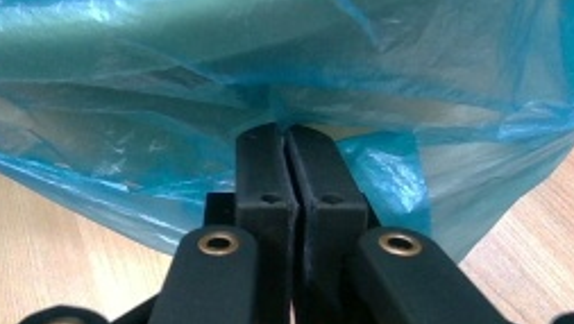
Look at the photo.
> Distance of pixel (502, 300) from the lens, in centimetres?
23.5 centimetres
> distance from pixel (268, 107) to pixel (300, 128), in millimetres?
9 millimetres
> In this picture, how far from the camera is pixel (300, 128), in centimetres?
10.6 centimetres
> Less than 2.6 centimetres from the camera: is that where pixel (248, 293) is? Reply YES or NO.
NO
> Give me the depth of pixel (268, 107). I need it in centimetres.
10.2 centimetres
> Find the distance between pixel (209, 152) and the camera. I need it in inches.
4.6 inches
